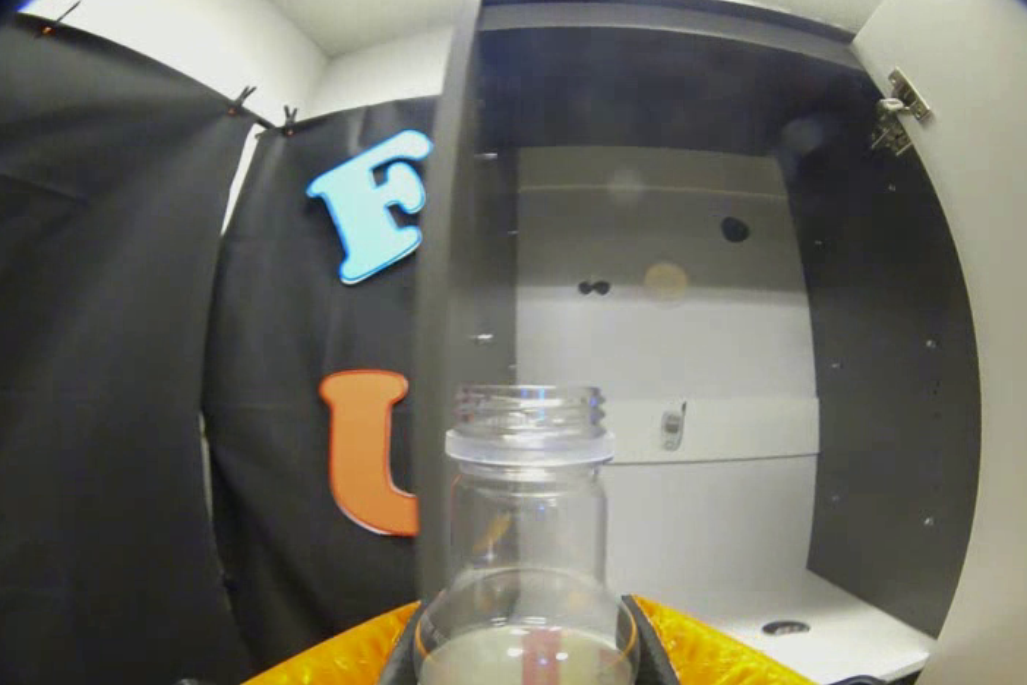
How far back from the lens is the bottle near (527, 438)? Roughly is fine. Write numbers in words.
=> Ten centimetres.
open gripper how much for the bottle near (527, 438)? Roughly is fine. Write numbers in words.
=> Three centimetres.
